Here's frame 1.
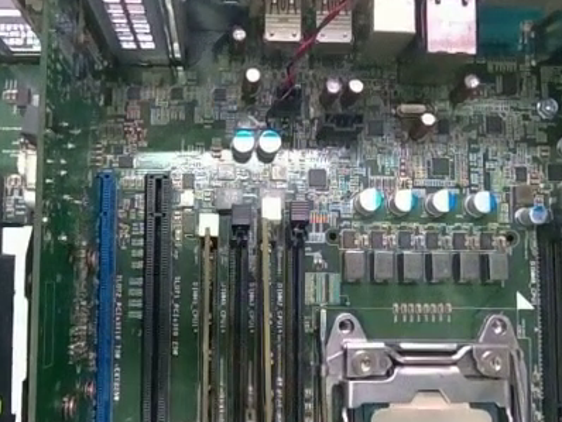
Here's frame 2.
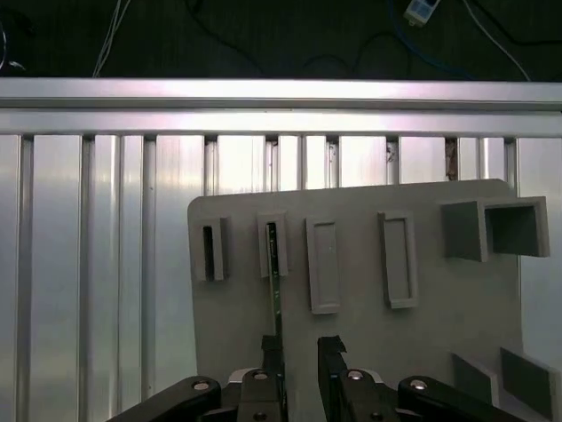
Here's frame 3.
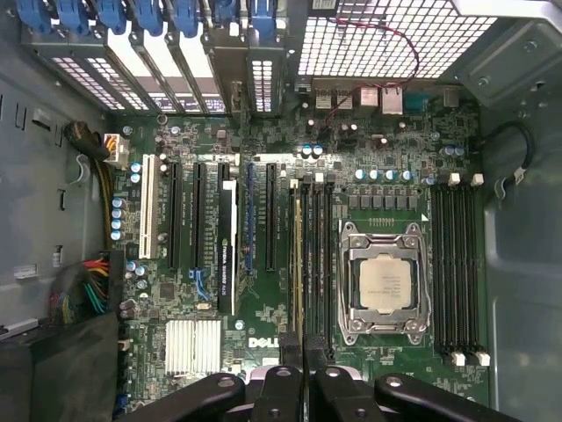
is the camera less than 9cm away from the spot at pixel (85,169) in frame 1 No
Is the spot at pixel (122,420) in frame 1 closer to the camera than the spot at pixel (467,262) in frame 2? Yes
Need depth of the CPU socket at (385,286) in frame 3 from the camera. 28.9cm
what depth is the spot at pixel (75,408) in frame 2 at 21.8cm
